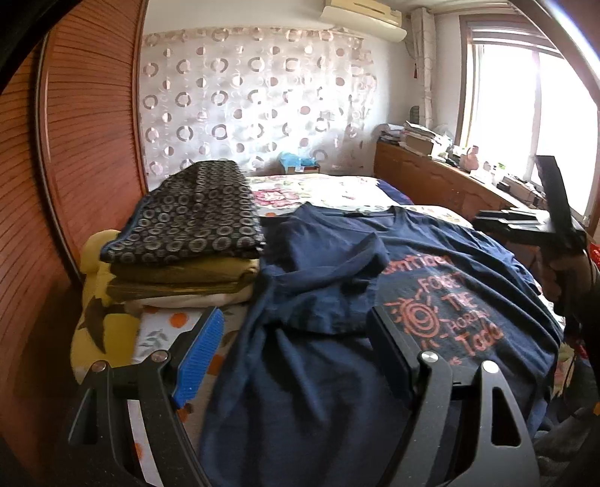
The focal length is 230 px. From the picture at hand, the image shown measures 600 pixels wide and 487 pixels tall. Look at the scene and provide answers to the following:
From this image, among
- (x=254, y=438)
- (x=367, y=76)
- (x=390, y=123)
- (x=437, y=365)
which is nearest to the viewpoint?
(x=437, y=365)

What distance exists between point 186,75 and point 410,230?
77.07 inches

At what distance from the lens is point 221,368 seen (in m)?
0.153

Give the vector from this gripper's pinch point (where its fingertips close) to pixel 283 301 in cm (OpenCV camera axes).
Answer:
(-1.0, 0.7, 7.1)

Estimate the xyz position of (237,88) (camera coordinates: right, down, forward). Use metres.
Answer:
(-0.462, -1.334, 1.479)

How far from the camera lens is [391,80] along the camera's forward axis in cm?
165.2

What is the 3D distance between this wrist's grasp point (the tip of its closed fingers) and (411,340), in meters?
0.068

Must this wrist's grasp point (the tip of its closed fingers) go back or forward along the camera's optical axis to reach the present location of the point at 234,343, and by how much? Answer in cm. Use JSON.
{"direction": "forward", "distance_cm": 3.5}

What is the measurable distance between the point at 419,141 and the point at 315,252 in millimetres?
1833

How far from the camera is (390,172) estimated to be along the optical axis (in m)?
1.943

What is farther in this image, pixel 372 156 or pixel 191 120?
pixel 372 156

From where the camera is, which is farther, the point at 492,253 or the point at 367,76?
the point at 367,76

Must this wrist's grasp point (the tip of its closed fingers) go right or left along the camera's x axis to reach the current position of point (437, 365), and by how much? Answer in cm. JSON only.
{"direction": "right", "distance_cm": 5.0}

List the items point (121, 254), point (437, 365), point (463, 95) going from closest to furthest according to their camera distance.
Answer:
point (437, 365) → point (121, 254) → point (463, 95)

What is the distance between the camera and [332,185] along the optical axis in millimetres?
1323

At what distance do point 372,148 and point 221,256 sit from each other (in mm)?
2275

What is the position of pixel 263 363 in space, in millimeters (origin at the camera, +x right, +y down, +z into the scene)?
(-25, 87, 170)

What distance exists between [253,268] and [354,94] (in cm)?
214.2

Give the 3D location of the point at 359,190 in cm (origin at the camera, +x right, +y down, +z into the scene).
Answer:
(37.2, -37.0, 128.4)

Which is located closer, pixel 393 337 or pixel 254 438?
pixel 393 337

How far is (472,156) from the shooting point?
1.259 metres

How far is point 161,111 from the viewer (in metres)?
1.399

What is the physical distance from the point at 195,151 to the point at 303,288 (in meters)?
1.919

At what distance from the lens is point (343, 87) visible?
163.6cm

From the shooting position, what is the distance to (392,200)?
1.224 meters

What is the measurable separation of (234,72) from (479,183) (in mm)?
1966

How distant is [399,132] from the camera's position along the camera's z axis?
5.771 ft
